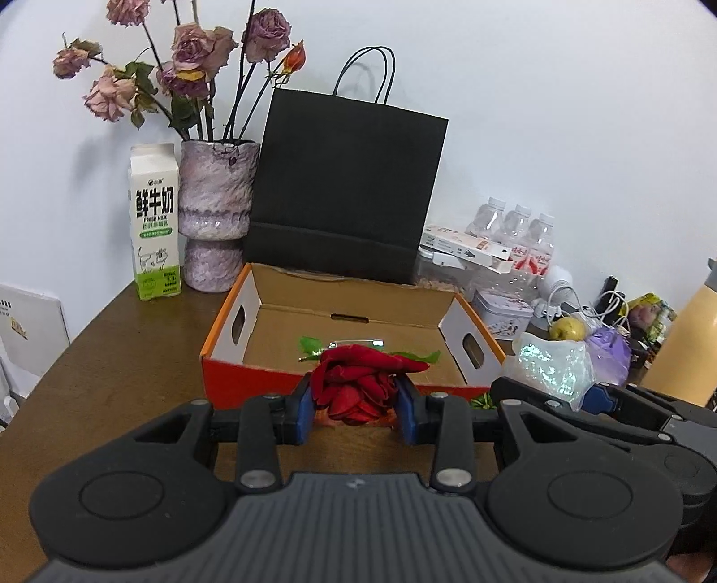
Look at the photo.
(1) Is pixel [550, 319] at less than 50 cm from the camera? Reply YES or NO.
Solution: NO
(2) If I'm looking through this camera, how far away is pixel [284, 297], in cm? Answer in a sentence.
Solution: The range from the camera to pixel [284, 297] is 49 cm.
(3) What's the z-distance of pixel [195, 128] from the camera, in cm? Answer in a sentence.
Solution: The picture puts pixel [195, 128] at a depth of 44 cm.
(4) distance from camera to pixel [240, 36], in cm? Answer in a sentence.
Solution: The distance between the lens and pixel [240, 36] is 41 cm.
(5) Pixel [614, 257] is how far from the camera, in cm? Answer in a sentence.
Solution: Pixel [614, 257] is at a depth of 64 cm.
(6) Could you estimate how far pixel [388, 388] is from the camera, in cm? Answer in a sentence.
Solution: Pixel [388, 388] lies at roughly 13 cm from the camera.
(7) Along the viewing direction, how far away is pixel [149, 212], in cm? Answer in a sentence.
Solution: Pixel [149, 212] has a depth from the camera of 39 cm.
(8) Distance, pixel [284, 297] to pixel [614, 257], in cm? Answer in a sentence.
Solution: Pixel [614, 257] lies at a distance from pixel [284, 297] of about 76 cm.
